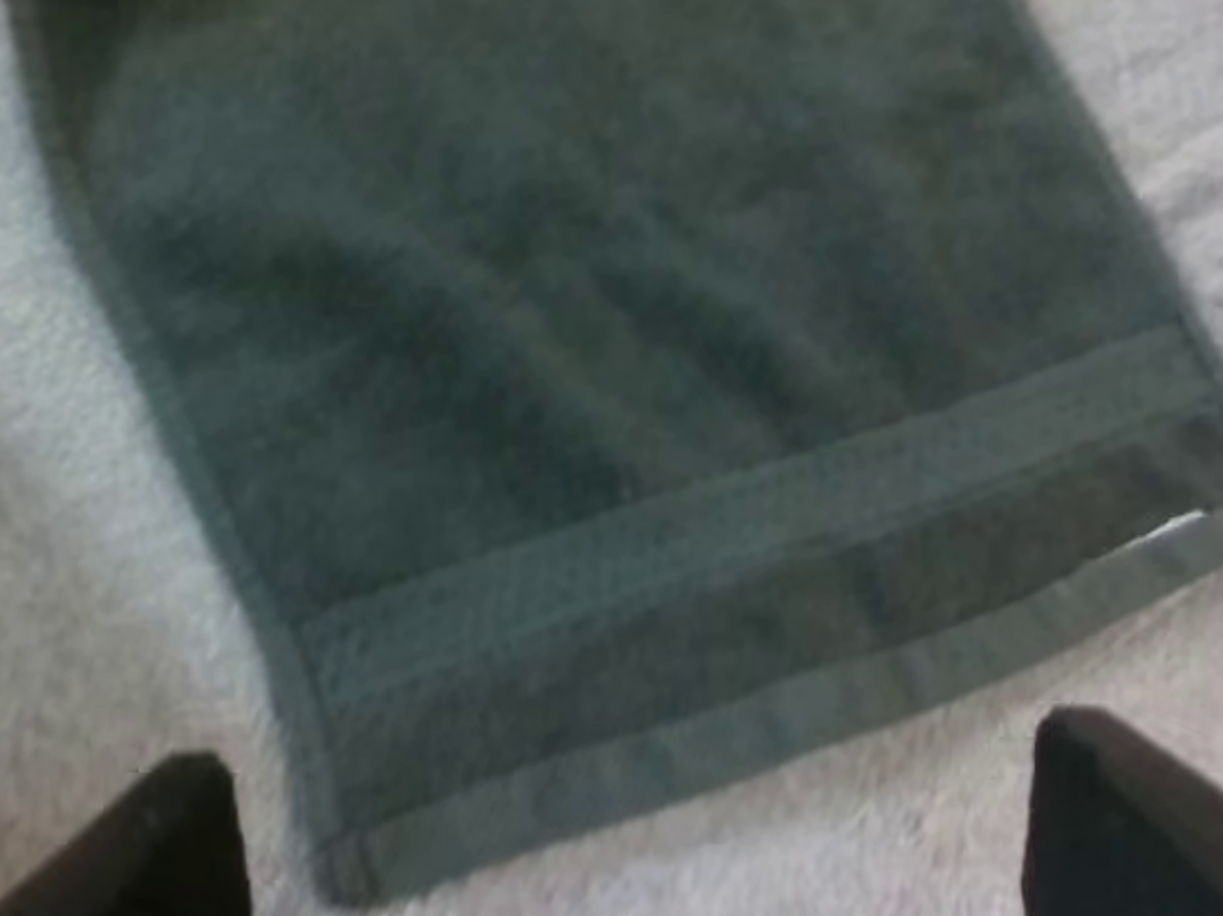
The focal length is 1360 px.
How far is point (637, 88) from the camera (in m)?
0.363
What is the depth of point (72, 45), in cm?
33.7
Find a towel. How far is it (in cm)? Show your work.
Pixel: (675, 361)
Opposite edges: (162, 424), (1058, 72)
Size in the image = √((1058 − 162)² + (424 − 72)²) = 963 px
Actual size ≈ 26.2 cm
Depth = focal length × actual size / size in the image = 1360 × 26.2 / 963 = 37.0 cm
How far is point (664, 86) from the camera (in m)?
0.364
